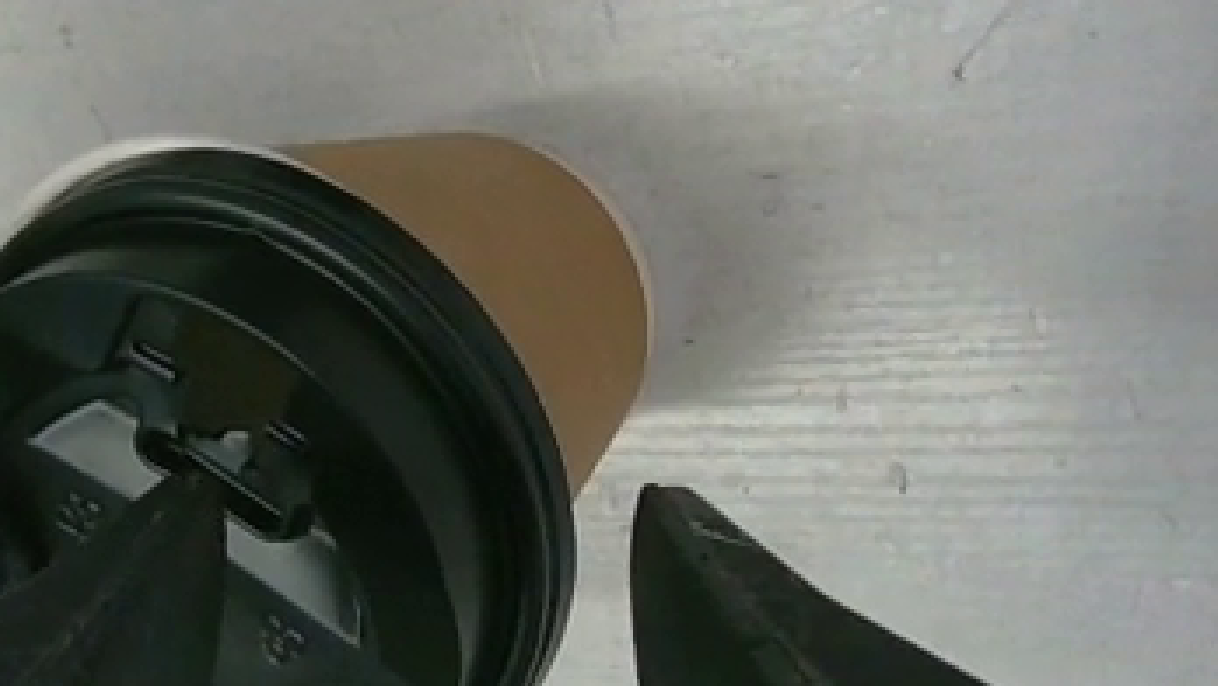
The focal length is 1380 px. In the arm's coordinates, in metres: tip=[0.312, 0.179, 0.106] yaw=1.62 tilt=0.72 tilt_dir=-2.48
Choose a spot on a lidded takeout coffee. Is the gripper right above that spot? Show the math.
Lidded takeout coffee: at (299, 502)
Where the gripper would land: (420, 511)
Gap right in the picture ≈ -0.012 m
Gap up in the picture ≈ 0.001 m
Picture right, in the arm's axes = (cos(yaw), sin(yaw)) = (cos(1.62), sin(1.62)) = (-0.049, 0.999)
Picture up, in the arm's axes = (-sin(yaw), cos(yaw)) = (-0.999, -0.049)
Move = gap right · picture right + gap up · picture up = -0.012 · (-0.049, 0.999) + 0.001 · (-0.999, -0.049) = (0.000, -0.012) m
New position = tip + move = (0.312, 0.179) + (0.000, -0.012) = (0.312, 0.167) m
Length of the move = √(0.000² + (-0.012)²) = 0.012 m
Lined up (within 0.02 m)? 0.012 < 0.02, so yes
